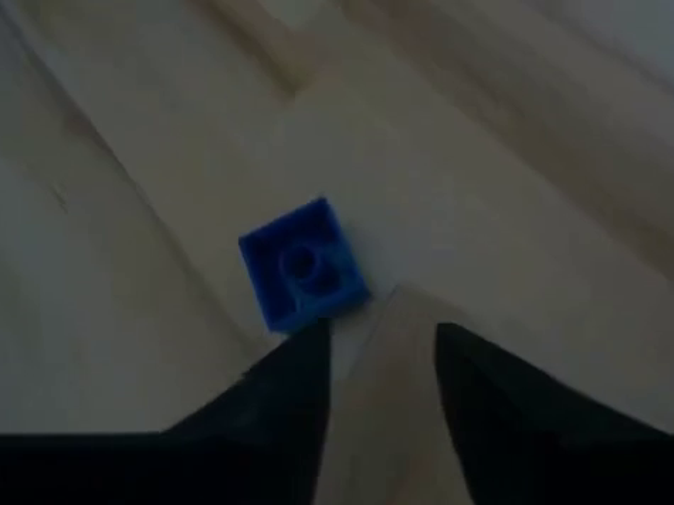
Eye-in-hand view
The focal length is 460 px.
which direction should the robot hand go, and how much, to face the small blue four-stud plastic brick straight on
I need it in inches. 1.0 in left and 0.2 in up
